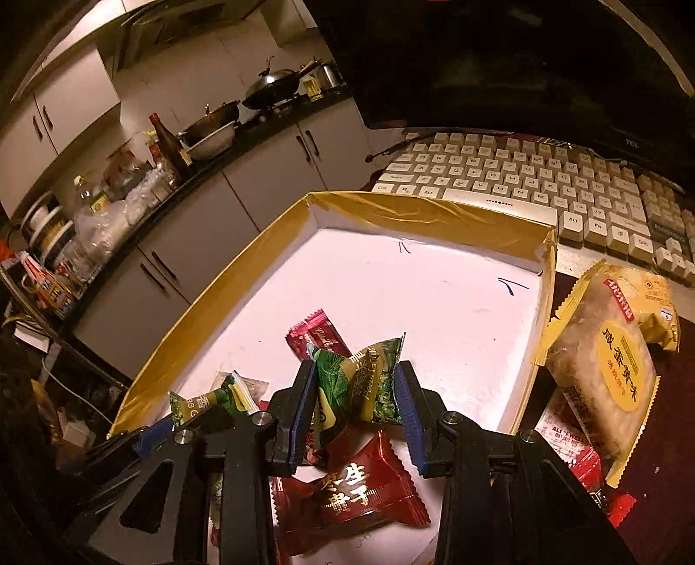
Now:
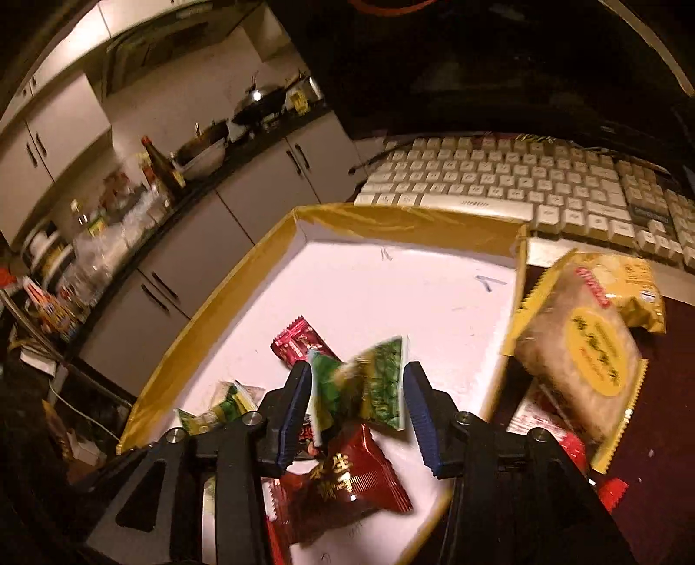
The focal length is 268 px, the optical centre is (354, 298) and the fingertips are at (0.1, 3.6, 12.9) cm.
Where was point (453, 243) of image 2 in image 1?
[476, 242]
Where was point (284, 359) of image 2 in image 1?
[297, 352]
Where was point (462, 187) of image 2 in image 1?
[486, 185]
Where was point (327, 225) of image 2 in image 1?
[342, 211]
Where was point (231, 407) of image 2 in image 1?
[226, 396]
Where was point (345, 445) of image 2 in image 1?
[360, 453]
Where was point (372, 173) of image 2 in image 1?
[391, 162]
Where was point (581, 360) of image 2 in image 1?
[608, 373]
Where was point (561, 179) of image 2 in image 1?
[585, 187]
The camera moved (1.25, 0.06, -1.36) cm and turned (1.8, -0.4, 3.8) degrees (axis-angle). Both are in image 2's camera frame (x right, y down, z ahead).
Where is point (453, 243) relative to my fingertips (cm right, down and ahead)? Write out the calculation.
Match in image 1: (476, 242)
Lens distortion: too large to triangulate
Depth ~ 20.1 cm
Right of the camera ~ 7.9 cm
Down from the camera ~ -4.4 cm
From the fingertips = (right, down, depth) - fingertips = (7.9, -4.4, 20.1) - (0.1, 3.6, 12.9) = (7.8, -8.0, 7.2) cm
Between the fingers? no
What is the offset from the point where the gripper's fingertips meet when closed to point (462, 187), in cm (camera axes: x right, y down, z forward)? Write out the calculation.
Match in image 1: (486, 185)
Lens distortion: too large to triangulate
Depth ~ 22.1 cm
Right of the camera ~ 10.1 cm
Down from the camera ~ -10.4 cm
From the fingertips = (right, down, depth) - fingertips = (10.1, -10.4, 22.1) - (0.1, 3.6, 12.9) = (10.0, -14.0, 9.2) cm
Between the fingers? no
